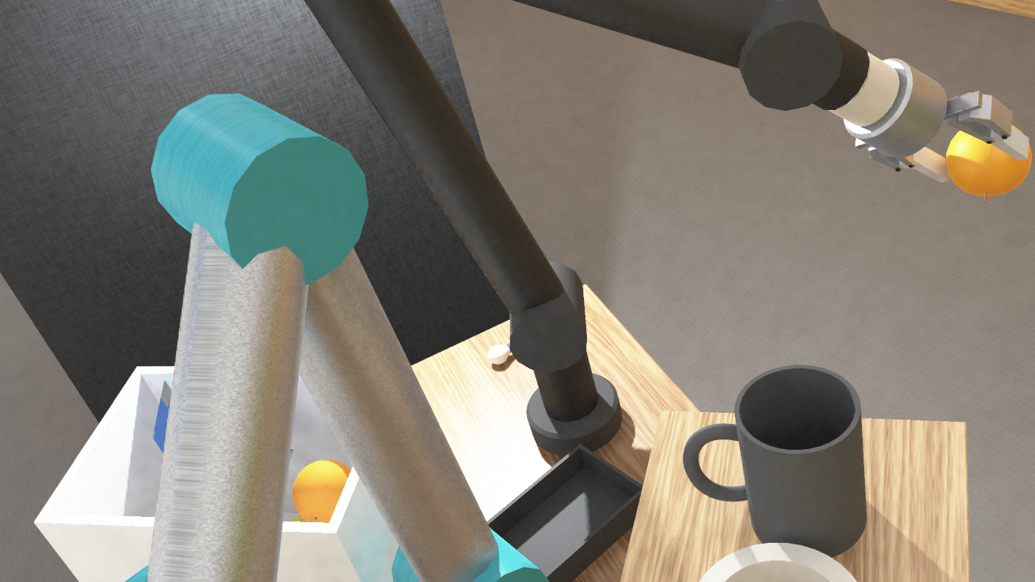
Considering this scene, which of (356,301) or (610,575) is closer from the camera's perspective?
(356,301)

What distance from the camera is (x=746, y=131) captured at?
121.71 inches

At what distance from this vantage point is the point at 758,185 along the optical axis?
2882 millimetres

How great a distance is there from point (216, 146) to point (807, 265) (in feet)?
7.05

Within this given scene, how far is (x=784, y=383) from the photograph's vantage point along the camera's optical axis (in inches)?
27.60

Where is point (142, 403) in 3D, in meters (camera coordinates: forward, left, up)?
(1.138, 0.381, -0.115)

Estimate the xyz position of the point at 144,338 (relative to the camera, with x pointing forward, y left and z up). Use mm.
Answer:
(1637, 545, -70)

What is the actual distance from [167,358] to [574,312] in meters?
0.81

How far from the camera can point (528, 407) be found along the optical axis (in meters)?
1.24

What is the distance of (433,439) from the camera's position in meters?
0.78

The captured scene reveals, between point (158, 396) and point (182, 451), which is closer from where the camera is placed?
point (182, 451)

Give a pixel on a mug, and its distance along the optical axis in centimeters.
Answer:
(794, 481), 65.5 centimeters

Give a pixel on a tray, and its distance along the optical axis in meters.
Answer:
(570, 515), 1.150 meters

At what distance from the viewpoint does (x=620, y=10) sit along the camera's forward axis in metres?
0.88

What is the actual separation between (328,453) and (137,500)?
19.4cm

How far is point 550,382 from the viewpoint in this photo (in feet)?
3.86

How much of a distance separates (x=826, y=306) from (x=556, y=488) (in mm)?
1458

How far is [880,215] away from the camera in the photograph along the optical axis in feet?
8.79

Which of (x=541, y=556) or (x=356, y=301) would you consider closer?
(x=356, y=301)
